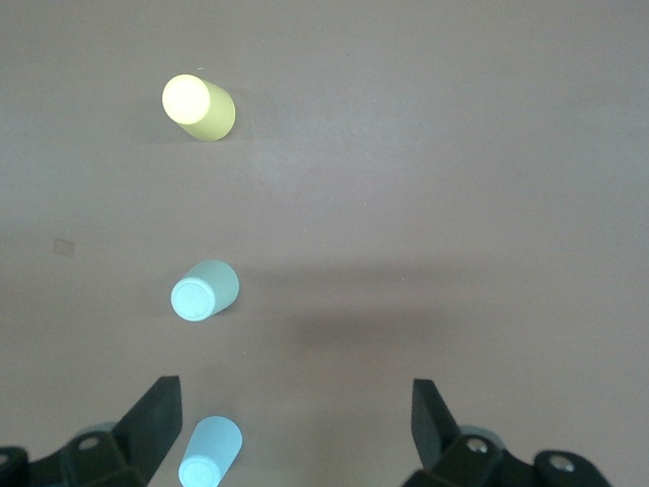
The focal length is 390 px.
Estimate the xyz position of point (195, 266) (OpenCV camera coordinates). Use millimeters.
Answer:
(-184, 30, 547)

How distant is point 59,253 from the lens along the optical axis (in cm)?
56.7

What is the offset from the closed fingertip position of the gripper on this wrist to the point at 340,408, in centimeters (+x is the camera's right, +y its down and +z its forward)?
(3.1, 18.5, 42.3)

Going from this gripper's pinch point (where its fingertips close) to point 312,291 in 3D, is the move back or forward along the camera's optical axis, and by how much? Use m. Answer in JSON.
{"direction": "forward", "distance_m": 0.401}

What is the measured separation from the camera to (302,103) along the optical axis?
0.53 m

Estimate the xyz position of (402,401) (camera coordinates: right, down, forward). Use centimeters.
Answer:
(11.2, 23.3, 58.3)

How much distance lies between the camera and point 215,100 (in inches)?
18.51

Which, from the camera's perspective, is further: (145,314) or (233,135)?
(145,314)

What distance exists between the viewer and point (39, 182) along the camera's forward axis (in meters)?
0.55

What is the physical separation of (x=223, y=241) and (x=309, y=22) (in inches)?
12.56

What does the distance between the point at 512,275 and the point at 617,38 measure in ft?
1.11

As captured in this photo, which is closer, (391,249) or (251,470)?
(391,249)

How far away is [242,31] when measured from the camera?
52.2cm

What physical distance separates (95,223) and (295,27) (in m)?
0.39

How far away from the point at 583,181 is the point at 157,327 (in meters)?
0.64

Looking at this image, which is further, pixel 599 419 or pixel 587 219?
pixel 599 419

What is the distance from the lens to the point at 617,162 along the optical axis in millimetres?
531

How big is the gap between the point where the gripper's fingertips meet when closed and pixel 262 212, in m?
0.41

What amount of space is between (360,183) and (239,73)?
22.1 cm

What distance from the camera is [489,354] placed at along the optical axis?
570 millimetres

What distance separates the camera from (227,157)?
54.4cm

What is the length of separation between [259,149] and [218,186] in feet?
0.25

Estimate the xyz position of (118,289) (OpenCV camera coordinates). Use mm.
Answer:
(-306, 65, 572)

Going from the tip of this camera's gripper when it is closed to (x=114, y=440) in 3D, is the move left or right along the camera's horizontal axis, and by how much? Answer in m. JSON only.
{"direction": "left", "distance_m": 0.052}

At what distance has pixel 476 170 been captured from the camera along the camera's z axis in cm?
53.7
